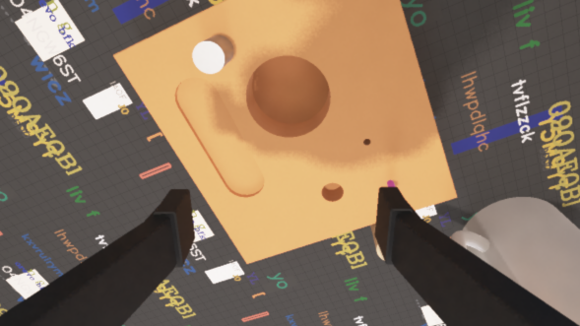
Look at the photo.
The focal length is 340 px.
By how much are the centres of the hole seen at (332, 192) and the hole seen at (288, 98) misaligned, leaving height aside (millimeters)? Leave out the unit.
68

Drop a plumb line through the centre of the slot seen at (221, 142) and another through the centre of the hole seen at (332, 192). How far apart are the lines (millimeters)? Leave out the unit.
77

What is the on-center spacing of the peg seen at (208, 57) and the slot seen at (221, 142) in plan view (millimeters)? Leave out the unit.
55

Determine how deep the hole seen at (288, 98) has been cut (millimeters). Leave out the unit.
22

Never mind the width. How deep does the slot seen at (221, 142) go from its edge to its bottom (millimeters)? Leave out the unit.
3

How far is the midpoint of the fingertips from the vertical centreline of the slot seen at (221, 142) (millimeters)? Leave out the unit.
46

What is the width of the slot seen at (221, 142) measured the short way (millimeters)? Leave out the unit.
26

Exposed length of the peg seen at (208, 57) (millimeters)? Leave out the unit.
22

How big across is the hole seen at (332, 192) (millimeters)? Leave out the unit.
14

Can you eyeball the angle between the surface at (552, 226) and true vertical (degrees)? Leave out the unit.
0

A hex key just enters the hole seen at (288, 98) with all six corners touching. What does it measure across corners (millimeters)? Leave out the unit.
48

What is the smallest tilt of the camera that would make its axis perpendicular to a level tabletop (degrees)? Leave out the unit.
28

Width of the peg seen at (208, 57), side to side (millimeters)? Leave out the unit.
16

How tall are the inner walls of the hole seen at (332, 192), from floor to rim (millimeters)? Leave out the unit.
14

